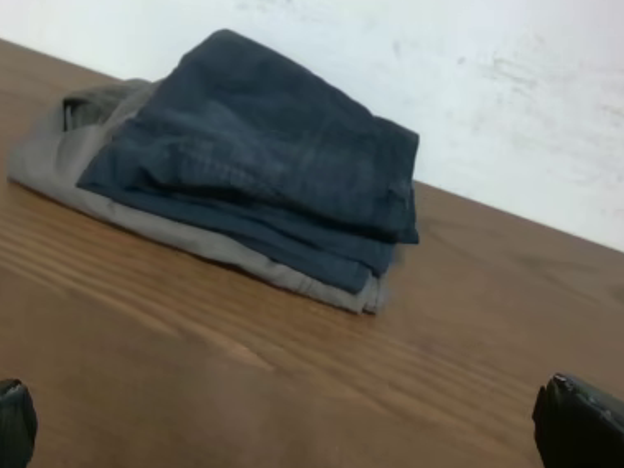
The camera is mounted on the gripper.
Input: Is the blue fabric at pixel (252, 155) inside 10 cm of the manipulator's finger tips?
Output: no
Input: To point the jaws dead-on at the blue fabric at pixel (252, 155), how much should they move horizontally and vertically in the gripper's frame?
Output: left: 2.5 cm, then down: 6.1 cm
